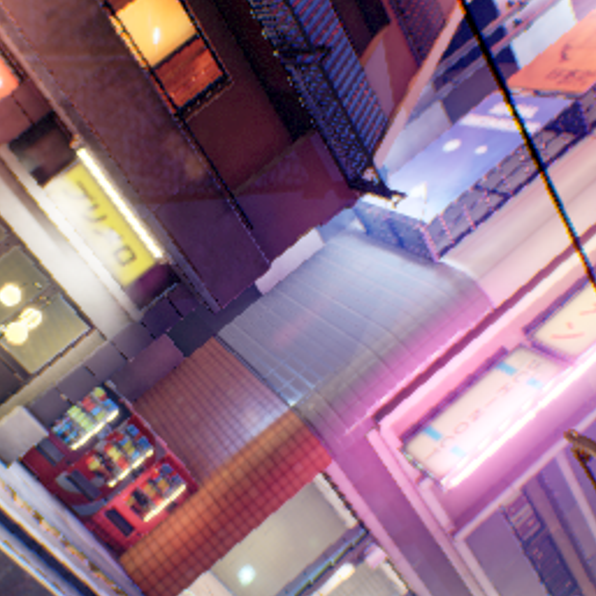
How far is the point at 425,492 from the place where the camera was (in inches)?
642

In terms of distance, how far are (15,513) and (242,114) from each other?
729 centimetres

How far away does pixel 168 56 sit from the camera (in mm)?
12237

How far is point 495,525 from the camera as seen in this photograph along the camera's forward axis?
17.7 metres

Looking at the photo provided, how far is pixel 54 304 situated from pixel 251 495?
5.42 m

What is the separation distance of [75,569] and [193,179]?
628cm

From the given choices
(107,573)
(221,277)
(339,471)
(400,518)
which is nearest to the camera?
(221,277)

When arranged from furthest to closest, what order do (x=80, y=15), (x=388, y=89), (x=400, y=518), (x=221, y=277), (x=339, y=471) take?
(x=400, y=518) > (x=339, y=471) > (x=388, y=89) > (x=221, y=277) > (x=80, y=15)

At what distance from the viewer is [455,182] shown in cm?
1672

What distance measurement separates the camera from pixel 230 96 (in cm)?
1228

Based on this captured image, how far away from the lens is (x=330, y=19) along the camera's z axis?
12310mm

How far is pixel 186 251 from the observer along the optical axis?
11279 mm

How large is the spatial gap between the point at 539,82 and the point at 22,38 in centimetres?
1293

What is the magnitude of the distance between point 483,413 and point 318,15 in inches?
318

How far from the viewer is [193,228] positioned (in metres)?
11.2

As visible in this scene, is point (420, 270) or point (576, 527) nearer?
point (420, 270)

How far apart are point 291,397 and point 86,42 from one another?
8.23m

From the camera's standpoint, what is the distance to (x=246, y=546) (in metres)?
24.4

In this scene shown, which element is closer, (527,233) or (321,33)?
(321,33)

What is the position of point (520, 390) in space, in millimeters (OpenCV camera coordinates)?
(4254, 1830, 14935)

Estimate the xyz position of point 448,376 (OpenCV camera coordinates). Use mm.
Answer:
(3057, 1666, 15823)

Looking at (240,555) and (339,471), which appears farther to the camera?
(240,555)

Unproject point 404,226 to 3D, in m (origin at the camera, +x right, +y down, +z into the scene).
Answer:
(2.26, -1.56, 16.67)
